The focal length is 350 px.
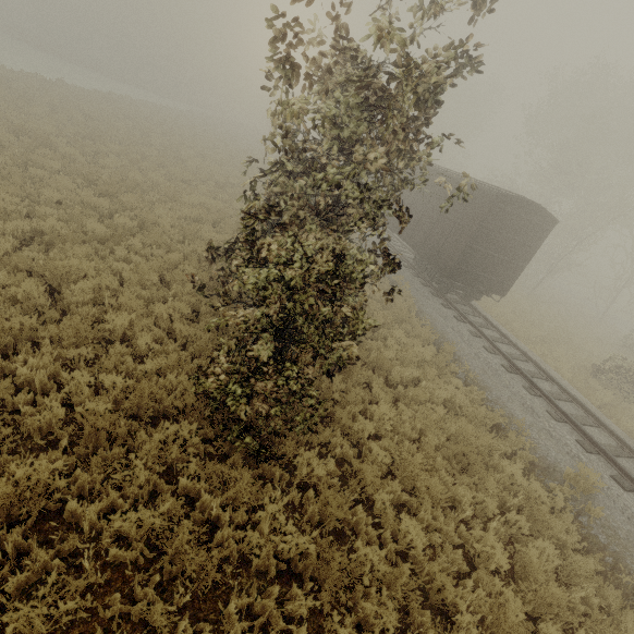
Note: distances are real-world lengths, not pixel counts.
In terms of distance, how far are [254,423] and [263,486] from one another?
98 centimetres

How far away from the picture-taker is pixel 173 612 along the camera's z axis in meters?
3.86

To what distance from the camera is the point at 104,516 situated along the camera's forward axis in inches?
173

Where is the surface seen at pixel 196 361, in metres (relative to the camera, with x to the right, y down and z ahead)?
(-2.36, 0.87, 6.87)

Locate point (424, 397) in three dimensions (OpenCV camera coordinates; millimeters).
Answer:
(2701, 2012, 8719)

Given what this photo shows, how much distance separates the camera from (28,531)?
157 inches

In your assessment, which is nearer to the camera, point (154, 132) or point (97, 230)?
point (97, 230)

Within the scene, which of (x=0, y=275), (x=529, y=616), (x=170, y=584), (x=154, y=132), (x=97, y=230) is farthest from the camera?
(x=154, y=132)

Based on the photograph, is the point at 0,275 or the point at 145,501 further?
the point at 0,275

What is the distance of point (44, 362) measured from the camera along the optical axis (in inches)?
218

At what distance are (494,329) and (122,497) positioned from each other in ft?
46.9

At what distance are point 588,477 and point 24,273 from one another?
42.9 feet

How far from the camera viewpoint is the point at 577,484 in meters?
7.71

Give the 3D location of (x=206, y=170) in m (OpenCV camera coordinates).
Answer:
(-6.36, -8.44, 20.21)

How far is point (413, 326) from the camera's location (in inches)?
511

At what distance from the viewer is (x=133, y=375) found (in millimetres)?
6359

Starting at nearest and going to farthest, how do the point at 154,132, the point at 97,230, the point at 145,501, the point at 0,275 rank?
the point at 145,501, the point at 0,275, the point at 97,230, the point at 154,132

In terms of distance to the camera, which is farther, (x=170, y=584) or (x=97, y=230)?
(x=97, y=230)

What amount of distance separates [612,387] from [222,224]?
18.0 metres

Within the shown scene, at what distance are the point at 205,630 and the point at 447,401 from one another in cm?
745

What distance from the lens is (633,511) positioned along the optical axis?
754 centimetres

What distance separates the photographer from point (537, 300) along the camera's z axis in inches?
1043
